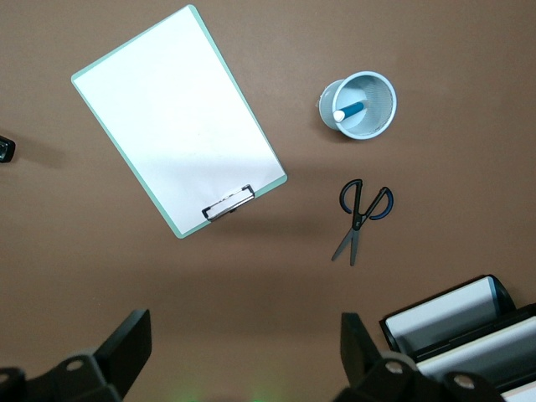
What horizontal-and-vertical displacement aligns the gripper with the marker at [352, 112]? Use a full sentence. The sideways and vertical offset from the gripper's axis to the marker at [352, 112] is 15 centimetres to the right and 16 centimetres up.
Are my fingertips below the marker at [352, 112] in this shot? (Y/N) Y.
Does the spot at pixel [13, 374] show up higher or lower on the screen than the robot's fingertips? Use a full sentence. In the 2D image, the spot at pixel [13, 374] appears lower than the robot's fingertips.
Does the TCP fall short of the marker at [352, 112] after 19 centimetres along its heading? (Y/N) Y
